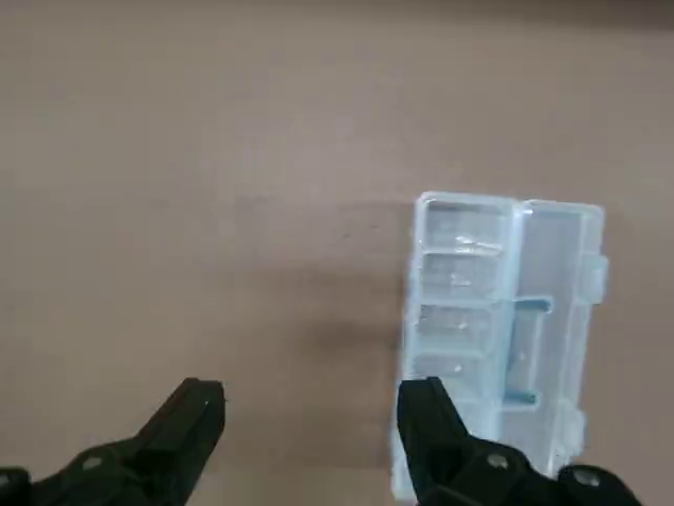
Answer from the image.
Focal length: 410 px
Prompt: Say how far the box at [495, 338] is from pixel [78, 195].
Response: 55.6 centimeters

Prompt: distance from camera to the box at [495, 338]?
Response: 46.4 centimeters

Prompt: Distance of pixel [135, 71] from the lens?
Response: 52.6 centimeters

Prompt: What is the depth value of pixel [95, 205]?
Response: 54.1 centimeters

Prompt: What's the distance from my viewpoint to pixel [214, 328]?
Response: 55.4 centimeters

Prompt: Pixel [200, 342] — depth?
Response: 55.5 centimeters

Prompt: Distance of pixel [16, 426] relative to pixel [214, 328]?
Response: 31.3 centimeters

